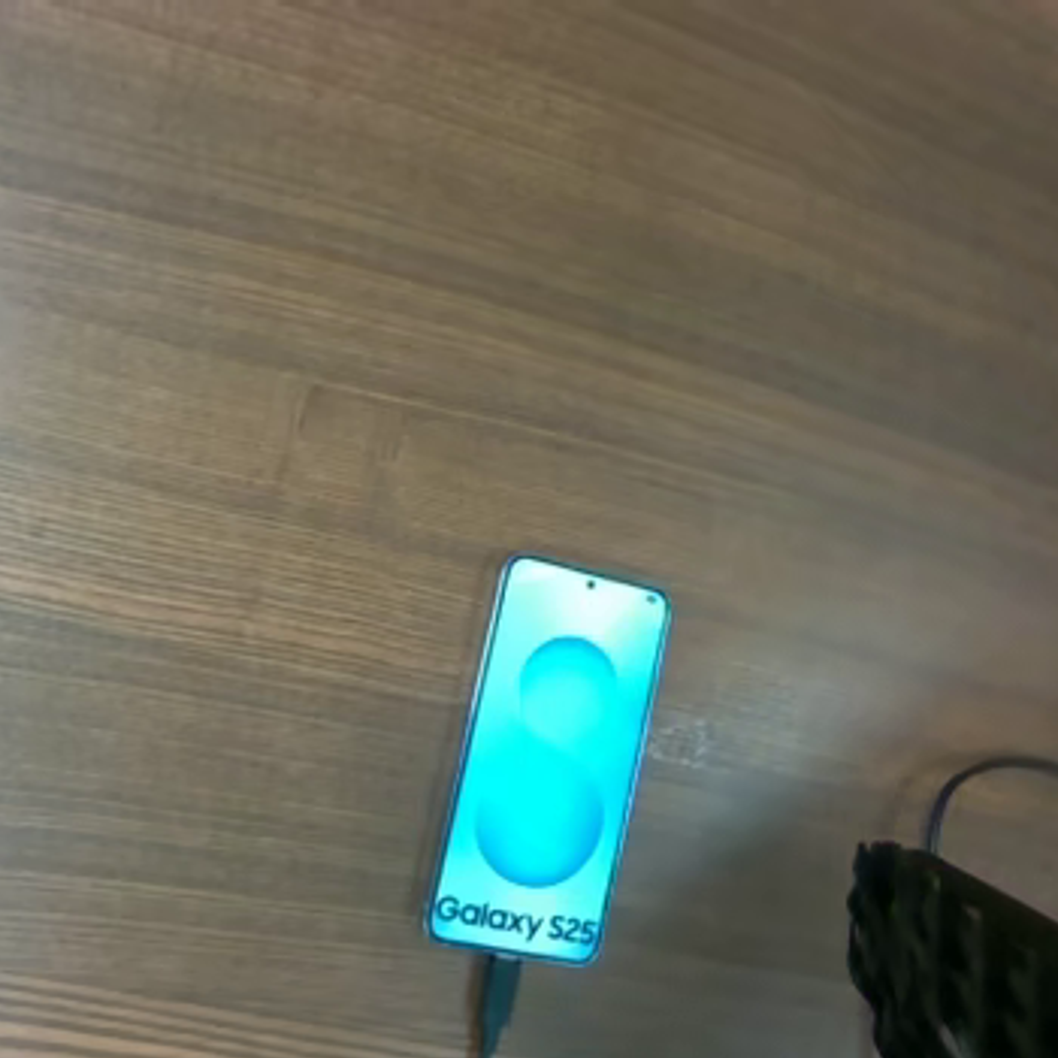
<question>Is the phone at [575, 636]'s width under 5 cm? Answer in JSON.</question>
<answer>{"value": false}</answer>
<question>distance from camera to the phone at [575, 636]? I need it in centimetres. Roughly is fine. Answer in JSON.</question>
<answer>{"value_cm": 38}</answer>
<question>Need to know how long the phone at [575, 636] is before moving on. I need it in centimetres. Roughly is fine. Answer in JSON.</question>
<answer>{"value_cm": 15}</answer>
